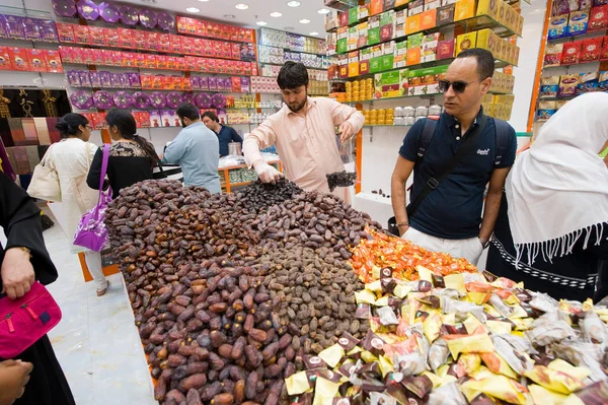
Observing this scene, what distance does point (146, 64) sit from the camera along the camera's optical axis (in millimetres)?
5703

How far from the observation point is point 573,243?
1.27m

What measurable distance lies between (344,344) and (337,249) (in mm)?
567

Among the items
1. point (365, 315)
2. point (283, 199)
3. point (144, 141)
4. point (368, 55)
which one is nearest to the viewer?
point (365, 315)

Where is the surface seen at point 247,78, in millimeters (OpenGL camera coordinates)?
(-1399, 3075, -7184)

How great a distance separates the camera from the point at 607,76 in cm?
384

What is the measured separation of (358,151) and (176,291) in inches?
153

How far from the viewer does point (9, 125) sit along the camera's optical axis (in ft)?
15.4

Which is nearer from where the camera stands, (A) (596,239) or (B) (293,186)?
(A) (596,239)

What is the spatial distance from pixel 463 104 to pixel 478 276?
0.93 m

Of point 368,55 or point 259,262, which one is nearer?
point 259,262

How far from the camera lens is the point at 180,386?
2.65 ft

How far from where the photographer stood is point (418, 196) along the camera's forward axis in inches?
73.1

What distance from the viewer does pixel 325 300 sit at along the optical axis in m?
1.06

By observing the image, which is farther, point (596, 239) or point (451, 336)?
point (596, 239)

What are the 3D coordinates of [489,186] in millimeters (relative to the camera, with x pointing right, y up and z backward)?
(1141, 100, -1772)

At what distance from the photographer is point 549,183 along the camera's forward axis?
4.33 ft

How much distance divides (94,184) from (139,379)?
150 cm

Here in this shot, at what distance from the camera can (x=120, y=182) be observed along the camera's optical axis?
2354 millimetres

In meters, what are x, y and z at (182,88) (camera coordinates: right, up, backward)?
(-2.60, 2.44, -6.20)

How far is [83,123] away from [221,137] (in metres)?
2.95

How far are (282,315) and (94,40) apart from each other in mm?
6517

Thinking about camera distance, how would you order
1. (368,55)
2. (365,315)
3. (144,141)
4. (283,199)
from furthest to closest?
(368,55)
(144,141)
(283,199)
(365,315)
